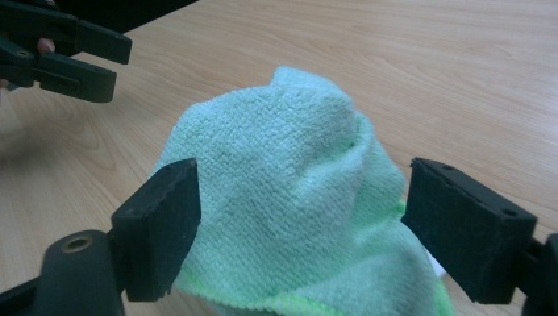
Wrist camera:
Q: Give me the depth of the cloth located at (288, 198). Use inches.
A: around 4.2 inches
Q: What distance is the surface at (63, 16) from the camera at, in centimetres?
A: around 22.0 centimetres
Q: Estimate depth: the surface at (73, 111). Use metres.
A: around 0.295 metres
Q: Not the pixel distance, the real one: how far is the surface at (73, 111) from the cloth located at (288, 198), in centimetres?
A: around 29.4 centimetres
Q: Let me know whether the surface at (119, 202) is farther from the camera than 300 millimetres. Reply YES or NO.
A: NO
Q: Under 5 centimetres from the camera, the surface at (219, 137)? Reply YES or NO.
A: NO
